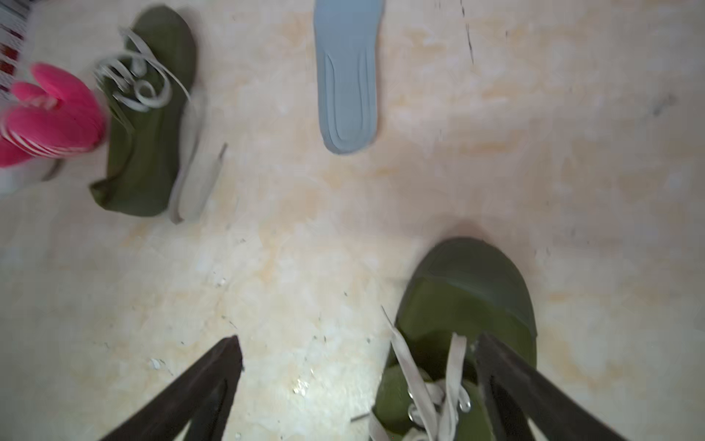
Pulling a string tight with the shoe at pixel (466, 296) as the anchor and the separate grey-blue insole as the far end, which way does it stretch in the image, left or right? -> left
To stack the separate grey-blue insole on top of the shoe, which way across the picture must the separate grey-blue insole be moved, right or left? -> right
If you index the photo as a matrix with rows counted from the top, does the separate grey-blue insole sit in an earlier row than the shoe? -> yes
